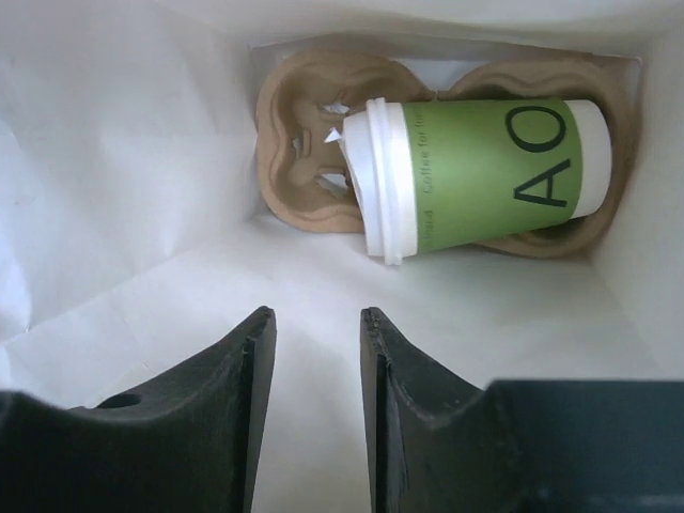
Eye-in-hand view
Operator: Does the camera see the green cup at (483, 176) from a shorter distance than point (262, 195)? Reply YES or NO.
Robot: YES
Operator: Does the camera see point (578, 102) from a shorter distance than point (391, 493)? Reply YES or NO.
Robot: NO
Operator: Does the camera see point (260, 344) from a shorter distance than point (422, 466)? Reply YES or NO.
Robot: NO
